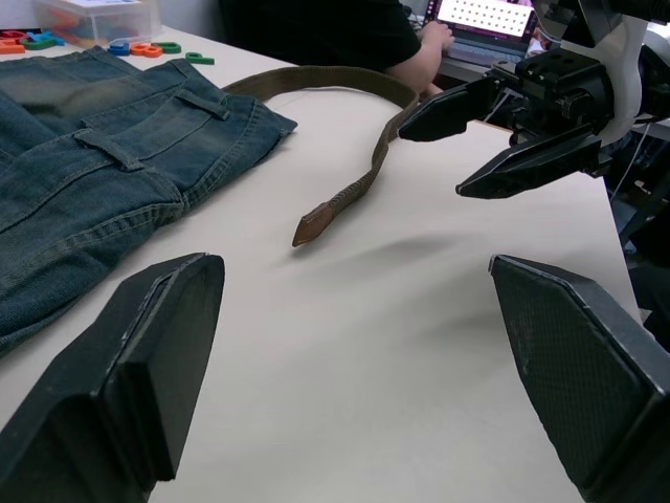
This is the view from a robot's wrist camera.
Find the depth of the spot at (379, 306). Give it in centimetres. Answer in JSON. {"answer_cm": 24.3}
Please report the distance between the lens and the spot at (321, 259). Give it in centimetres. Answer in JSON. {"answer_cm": 27.2}
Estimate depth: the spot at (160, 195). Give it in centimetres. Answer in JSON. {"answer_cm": 27.1}
